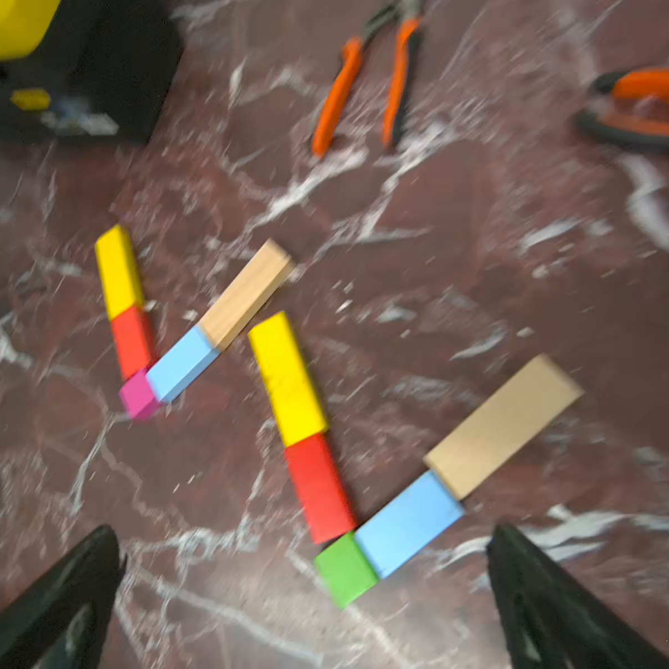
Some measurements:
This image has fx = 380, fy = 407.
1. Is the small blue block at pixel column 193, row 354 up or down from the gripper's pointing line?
To aim directly at the small blue block at pixel column 193, row 354, the end effector must shift, in its own frame, down.
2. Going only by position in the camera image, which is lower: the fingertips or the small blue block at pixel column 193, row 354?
In the camera image, the fingertips appear lower than the small blue block at pixel column 193, row 354.
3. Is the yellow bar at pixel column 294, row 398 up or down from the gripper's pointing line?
To aim directly at the yellow bar at pixel column 294, row 398, the end effector must shift, in its own frame, down.
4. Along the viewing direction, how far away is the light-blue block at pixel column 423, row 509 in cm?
22.8 cm from the camera.
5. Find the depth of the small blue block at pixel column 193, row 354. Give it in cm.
I'd say 31.4 cm.
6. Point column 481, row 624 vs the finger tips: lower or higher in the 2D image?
In the 2D image, point column 481, row 624 appears lower than the finger tips.
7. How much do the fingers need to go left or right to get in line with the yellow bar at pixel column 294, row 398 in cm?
From here, 0.8 cm to the left.
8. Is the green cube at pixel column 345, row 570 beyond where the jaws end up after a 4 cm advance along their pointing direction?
yes
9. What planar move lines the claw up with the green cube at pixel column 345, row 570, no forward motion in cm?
Move 2.6 cm to the right and 14.2 cm down to align with the green cube at pixel column 345, row 570.
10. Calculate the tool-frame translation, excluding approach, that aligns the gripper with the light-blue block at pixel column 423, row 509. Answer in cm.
To line the gripper up with the light-blue block at pixel column 423, row 509 in its own frame, it should move 7.3 cm to the right and 10.6 cm down.
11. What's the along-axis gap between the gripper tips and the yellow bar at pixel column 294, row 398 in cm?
Still 16.2 cm.
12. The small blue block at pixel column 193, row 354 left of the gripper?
yes
